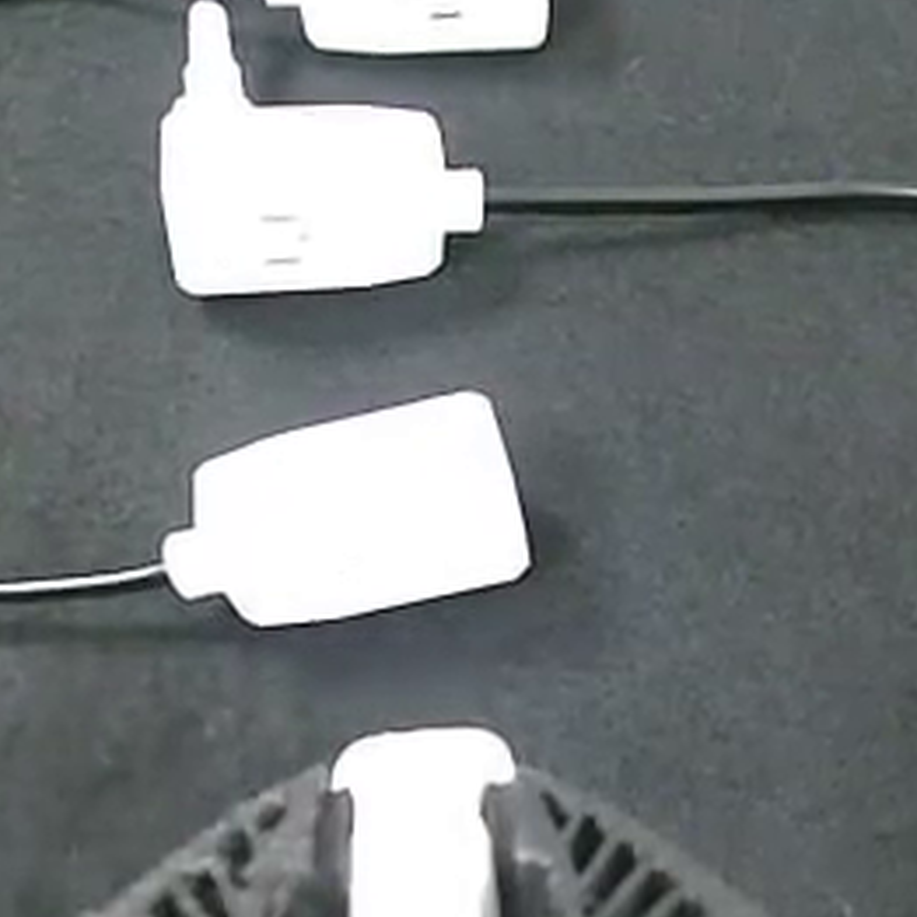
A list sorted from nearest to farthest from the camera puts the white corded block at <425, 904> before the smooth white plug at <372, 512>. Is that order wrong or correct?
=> correct
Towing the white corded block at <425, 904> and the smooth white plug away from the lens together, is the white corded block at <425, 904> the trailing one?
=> yes
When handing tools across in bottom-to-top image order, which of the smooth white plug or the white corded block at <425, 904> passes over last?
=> the smooth white plug
